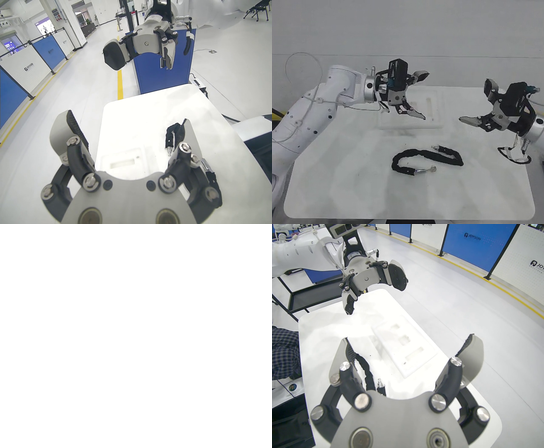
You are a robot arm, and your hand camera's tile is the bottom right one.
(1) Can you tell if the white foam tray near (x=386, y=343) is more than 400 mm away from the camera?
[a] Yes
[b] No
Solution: [a]
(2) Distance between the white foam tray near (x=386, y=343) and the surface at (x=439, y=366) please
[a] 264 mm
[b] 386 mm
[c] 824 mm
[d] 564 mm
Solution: [a]
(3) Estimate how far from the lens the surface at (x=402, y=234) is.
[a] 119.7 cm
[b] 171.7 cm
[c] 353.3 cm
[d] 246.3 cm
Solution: [c]
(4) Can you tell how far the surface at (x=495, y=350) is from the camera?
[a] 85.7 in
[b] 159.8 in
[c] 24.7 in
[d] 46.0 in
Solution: [d]
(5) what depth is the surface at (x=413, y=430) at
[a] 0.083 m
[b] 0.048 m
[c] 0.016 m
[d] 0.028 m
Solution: [b]
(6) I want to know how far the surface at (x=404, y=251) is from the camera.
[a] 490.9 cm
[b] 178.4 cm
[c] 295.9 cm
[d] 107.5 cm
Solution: [c]
